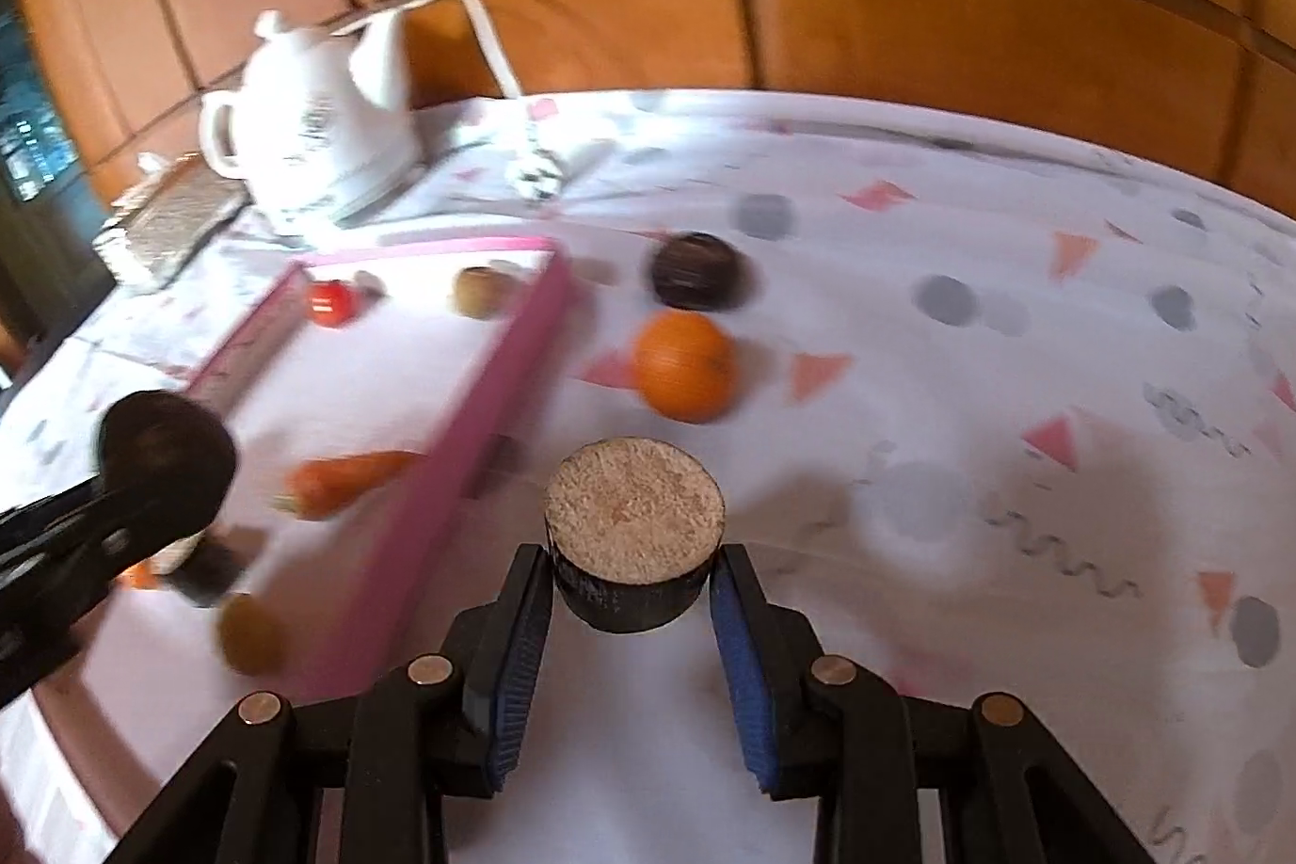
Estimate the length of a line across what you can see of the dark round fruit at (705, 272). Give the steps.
True size ≈ 4.3 cm
Edge pixels: (648, 272), (744, 272)
Size in the image = 744 - 648 = 96 px
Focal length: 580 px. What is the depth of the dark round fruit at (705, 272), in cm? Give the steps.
Depth = focal length · true size / size in the image = 580 · 4.3 / 96 = 26.0 cm
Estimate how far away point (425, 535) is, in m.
0.18
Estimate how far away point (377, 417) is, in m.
0.24
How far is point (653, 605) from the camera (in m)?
0.11
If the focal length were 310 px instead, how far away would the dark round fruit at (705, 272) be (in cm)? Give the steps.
Depth = focal length · true size / size in the image = 310 · 4.3 / 96 = 13.9 cm
